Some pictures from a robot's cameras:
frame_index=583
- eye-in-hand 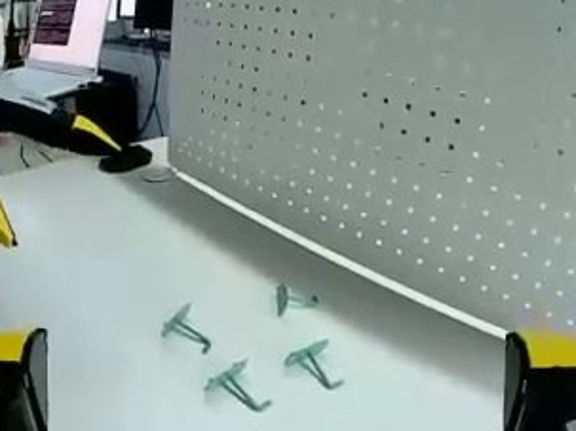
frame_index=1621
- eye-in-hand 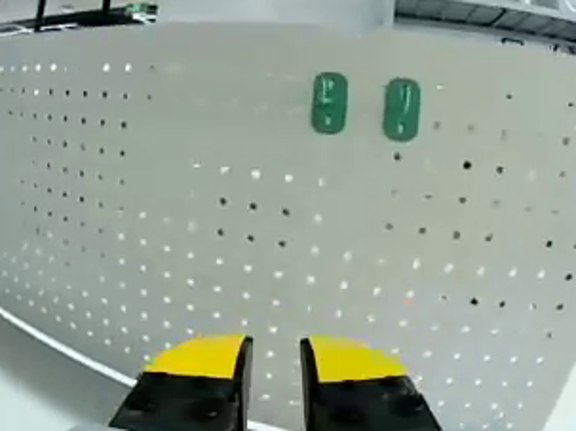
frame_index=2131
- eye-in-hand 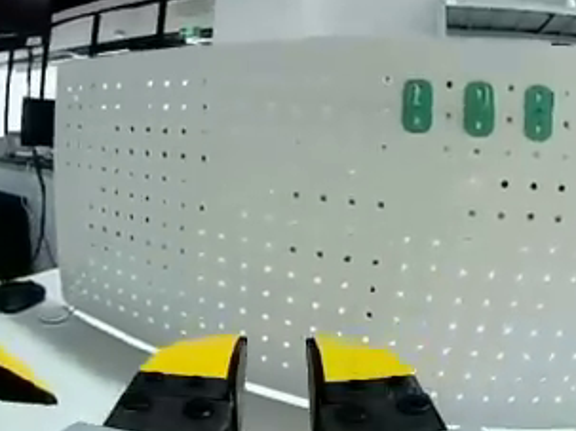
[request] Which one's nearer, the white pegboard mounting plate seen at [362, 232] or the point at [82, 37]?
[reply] The white pegboard mounting plate seen at [362, 232]
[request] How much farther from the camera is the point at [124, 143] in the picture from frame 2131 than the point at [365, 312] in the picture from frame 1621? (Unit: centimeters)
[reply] 12.9 centimeters
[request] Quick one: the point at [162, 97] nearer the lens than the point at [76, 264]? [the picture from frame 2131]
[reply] Yes
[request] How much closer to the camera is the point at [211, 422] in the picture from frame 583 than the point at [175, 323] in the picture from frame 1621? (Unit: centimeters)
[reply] 8.3 centimeters
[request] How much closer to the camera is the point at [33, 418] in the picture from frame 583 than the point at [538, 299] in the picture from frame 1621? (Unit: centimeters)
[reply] 20.1 centimeters
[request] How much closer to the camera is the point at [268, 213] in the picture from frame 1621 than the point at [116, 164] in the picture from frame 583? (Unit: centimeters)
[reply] 33.1 centimeters
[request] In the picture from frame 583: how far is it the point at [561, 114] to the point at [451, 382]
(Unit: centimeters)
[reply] Approx. 25.3 centimeters
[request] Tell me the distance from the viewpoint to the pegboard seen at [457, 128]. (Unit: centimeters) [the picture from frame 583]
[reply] Approx. 34.5 centimeters
